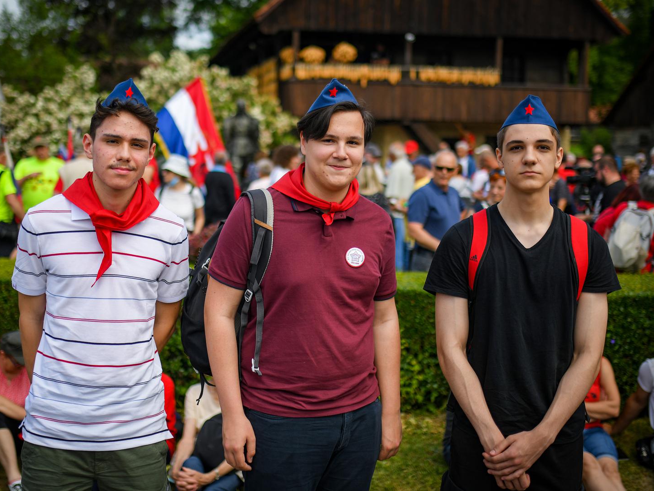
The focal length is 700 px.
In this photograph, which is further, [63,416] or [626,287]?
[626,287]

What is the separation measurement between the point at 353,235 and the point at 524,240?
0.72m

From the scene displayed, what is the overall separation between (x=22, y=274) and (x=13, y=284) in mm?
111

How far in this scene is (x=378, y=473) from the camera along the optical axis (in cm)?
501

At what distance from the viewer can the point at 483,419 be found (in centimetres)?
275

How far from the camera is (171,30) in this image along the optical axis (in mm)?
35214

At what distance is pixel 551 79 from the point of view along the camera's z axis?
2742 cm

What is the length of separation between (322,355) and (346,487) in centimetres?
54

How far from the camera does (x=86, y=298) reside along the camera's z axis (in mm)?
2633

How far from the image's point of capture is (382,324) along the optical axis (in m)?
2.87

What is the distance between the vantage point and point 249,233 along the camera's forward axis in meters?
2.54

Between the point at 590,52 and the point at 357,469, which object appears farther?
the point at 590,52

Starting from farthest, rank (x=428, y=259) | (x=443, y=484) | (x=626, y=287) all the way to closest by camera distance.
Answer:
(x=428, y=259)
(x=626, y=287)
(x=443, y=484)

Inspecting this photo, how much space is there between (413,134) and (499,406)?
23.7m

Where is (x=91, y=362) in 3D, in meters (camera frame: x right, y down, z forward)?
(-0.90, 0.44, 2.63)

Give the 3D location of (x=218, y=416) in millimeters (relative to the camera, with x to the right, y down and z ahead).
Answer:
(-723, 1140, 4625)

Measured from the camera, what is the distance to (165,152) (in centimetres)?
1171

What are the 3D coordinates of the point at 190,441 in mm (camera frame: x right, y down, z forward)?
(-911, 1309, 4641)

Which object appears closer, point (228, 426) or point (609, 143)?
point (228, 426)

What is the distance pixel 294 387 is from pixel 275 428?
0.53 ft

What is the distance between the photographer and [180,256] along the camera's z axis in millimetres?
2896

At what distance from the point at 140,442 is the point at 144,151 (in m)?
1.15

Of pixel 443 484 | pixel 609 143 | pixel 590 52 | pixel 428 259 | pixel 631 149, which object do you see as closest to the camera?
pixel 443 484
